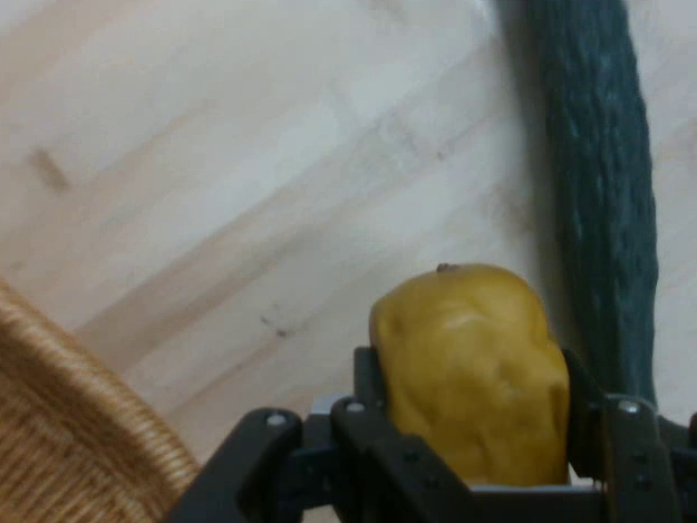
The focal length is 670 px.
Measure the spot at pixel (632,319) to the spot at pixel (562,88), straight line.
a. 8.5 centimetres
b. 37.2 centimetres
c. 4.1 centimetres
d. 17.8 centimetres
a.
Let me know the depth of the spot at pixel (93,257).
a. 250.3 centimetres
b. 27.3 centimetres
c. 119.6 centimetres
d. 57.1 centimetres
b.
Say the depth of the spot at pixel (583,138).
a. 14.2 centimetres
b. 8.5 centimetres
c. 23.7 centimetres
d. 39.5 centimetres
c.
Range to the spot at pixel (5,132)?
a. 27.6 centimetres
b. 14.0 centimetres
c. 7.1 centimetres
a.
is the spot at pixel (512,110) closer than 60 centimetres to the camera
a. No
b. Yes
b.
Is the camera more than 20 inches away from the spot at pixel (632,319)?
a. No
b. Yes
a.
